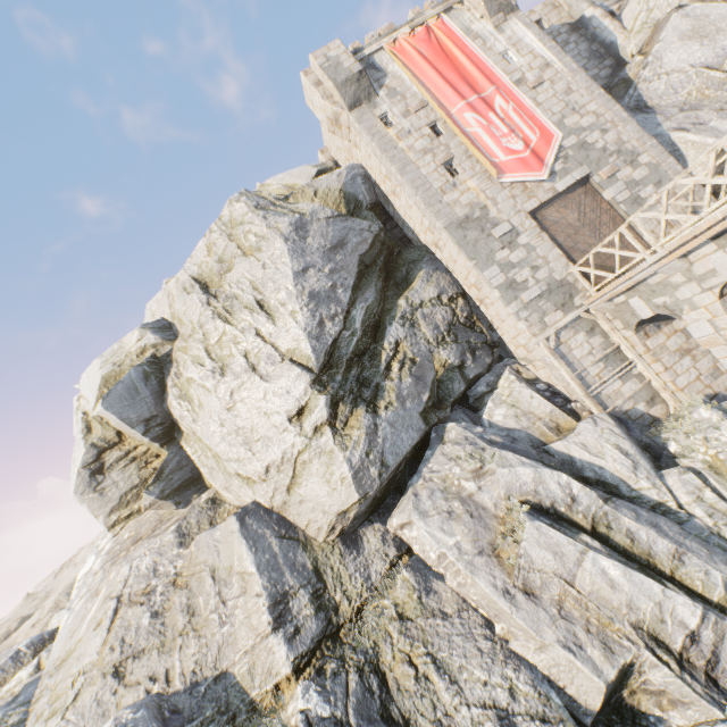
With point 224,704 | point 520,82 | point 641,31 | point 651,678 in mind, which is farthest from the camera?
point 641,31

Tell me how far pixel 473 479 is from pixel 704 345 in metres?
7.42

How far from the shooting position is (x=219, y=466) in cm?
1412

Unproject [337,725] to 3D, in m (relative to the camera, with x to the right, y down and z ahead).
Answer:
(-0.57, 8.05, 8.09)

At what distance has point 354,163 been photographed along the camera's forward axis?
1747 centimetres

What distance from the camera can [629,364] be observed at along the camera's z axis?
12.6 m

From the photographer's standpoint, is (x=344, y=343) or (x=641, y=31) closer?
(x=344, y=343)

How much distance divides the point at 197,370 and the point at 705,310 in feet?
54.1

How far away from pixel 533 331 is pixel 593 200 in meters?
6.05

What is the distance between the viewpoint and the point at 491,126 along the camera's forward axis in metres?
14.4

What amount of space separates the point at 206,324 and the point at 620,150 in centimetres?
1786

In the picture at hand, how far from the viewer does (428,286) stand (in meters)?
14.8

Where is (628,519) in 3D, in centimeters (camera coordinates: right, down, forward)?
(670, 395, 919)

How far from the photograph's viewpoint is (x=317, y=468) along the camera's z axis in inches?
465

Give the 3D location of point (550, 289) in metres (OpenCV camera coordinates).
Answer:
(6.79, -2.70, 13.21)

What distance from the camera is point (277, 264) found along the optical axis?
13.7 meters

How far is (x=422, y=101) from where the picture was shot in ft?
49.1

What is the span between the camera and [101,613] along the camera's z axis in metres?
12.4

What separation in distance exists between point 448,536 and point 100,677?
10.9m

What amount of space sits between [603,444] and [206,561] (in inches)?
518

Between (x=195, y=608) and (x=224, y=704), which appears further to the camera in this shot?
(x=195, y=608)

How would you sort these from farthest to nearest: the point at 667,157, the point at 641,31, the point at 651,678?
the point at 641,31 → the point at 667,157 → the point at 651,678
